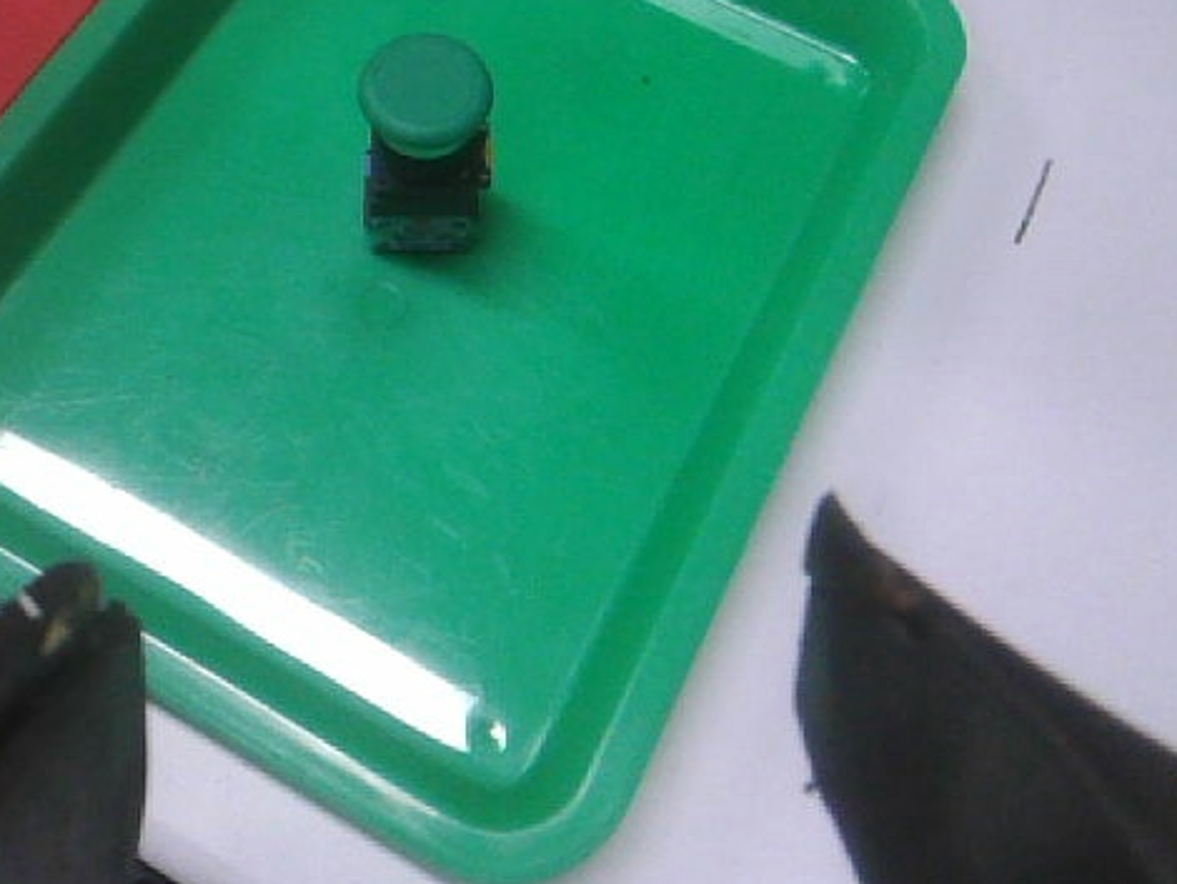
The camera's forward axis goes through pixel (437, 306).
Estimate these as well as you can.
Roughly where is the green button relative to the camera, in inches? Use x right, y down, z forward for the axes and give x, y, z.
-0.1, -2.4, 13.4

